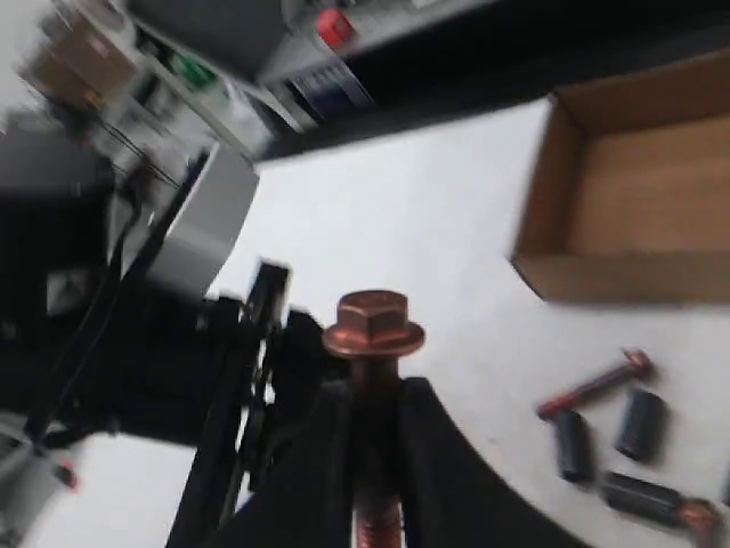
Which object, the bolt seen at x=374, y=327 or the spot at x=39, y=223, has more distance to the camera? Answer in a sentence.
Out of the bolt seen at x=374, y=327 and the spot at x=39, y=223, the one further from the camera is the spot at x=39, y=223.
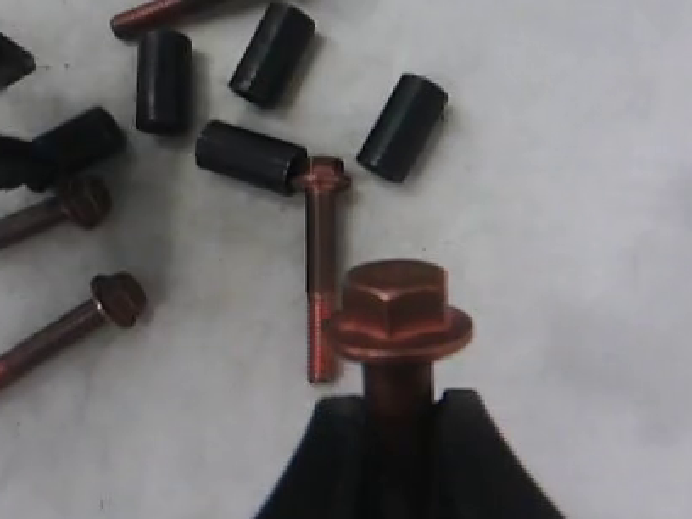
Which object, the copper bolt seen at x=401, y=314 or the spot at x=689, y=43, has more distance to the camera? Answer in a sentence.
Out of the copper bolt seen at x=401, y=314 and the spot at x=689, y=43, the one further from the camera is the spot at x=689, y=43.
